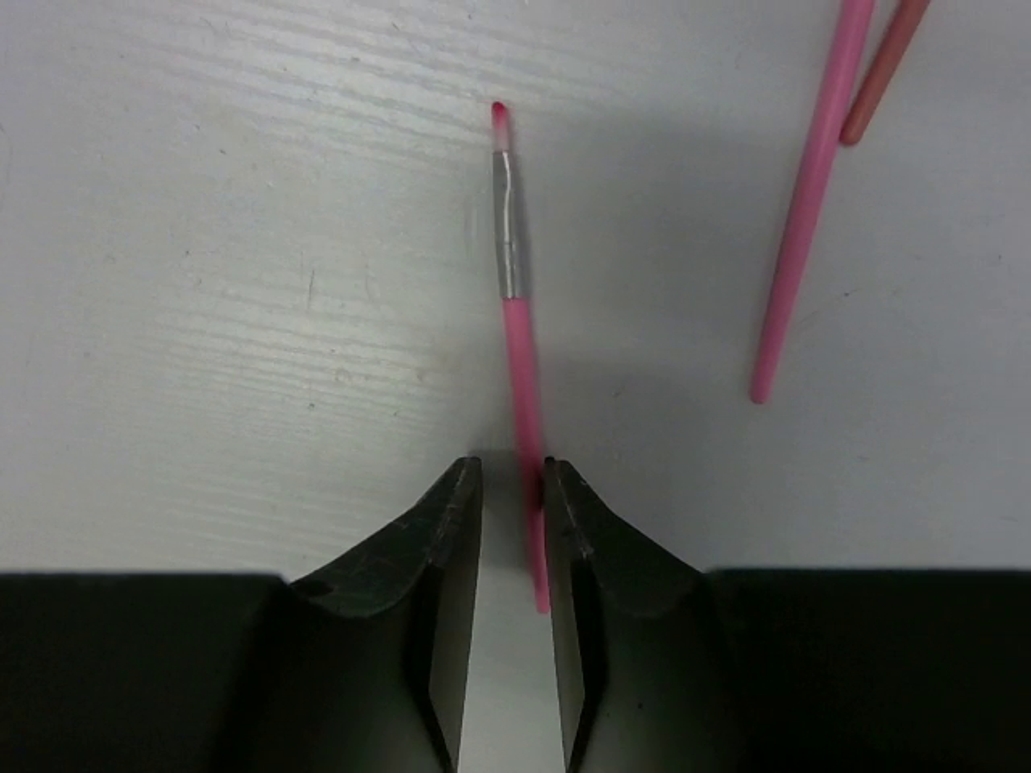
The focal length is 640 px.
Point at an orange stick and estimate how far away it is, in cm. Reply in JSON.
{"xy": [899, 28], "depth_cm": 11.6}
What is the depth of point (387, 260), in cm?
13.5
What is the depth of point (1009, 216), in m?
0.128
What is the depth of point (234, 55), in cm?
12.3
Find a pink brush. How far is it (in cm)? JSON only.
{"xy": [506, 226], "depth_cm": 13.1}
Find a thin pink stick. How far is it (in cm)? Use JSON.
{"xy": [517, 310], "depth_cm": 13.7}
